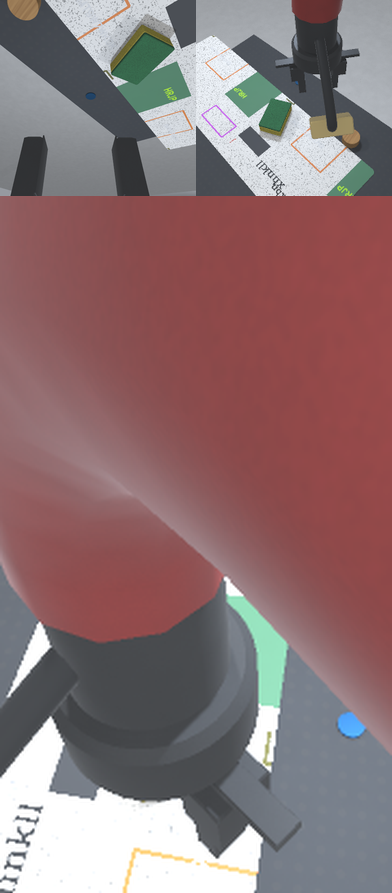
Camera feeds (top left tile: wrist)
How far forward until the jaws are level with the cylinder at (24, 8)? Roughly 19 centimeters.
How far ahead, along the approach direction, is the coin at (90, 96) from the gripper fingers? Approximately 21 centimeters.
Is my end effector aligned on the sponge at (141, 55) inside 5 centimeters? Nope.
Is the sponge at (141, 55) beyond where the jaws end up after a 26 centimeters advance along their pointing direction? Nope.
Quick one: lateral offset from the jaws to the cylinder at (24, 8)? Just about 7 centimeters to the left.
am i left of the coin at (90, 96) Yep.
